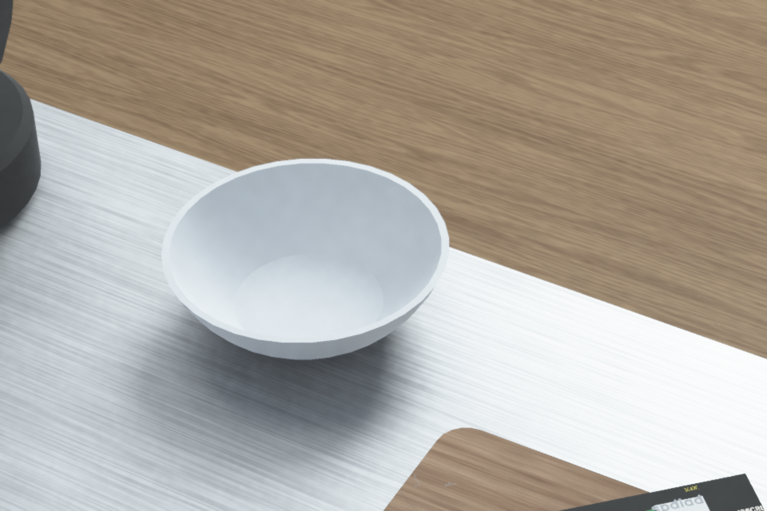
[INFO] distance camera to the bowl located at (305, 256): 95 centimetres.
[INFO] est. distance the spot at pixel (733, 491) to the bowl located at (305, 256): 23 centimetres.
[INFO] foreground pick, the spot at pixel (397, 211) vs the spot at pixel (310, 87): The spot at pixel (397, 211).
[INFO] straight-line distance the spot at pixel (649, 495) to the spot at pixel (310, 87): 148 centimetres.
